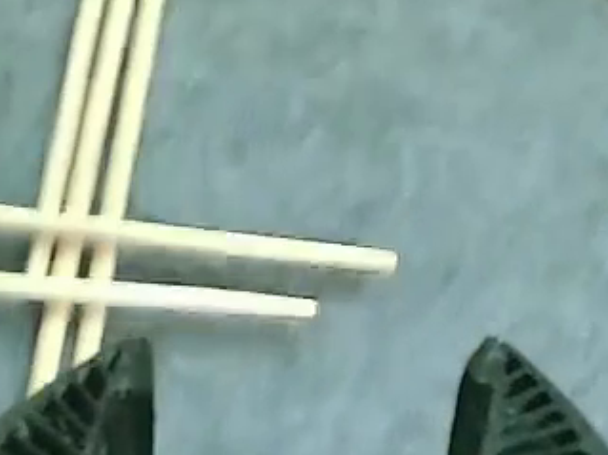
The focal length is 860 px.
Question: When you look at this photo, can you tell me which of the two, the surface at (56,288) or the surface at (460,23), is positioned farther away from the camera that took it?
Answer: the surface at (460,23)

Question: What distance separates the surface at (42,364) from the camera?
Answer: 0.196 metres

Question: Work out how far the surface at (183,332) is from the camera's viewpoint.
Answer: 0.211 metres

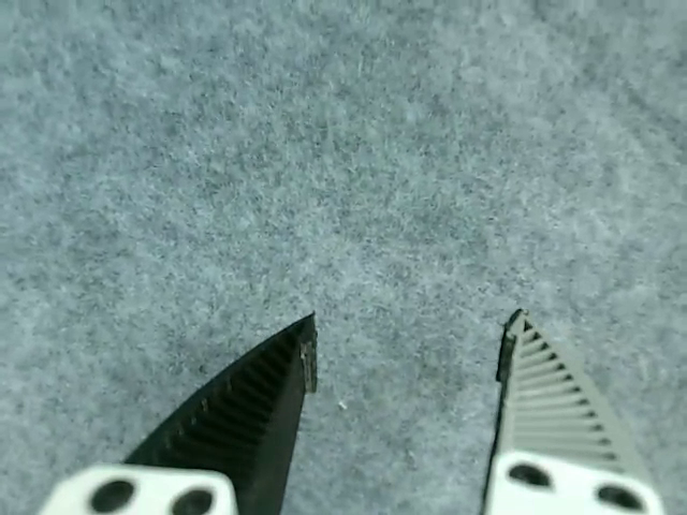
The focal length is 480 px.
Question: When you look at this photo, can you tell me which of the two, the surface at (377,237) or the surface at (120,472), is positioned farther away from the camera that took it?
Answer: the surface at (377,237)

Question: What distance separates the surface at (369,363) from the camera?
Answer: 0.147 metres

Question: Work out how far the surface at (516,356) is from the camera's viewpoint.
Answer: 0.104 metres

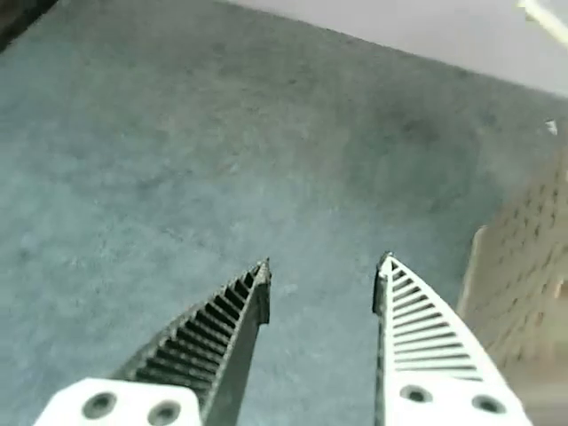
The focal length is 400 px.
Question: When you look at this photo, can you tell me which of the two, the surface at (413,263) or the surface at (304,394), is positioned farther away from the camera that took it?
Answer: the surface at (413,263)

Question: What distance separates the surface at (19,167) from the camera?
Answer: 0.362 metres

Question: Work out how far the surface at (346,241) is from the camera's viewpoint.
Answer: 0.336 metres

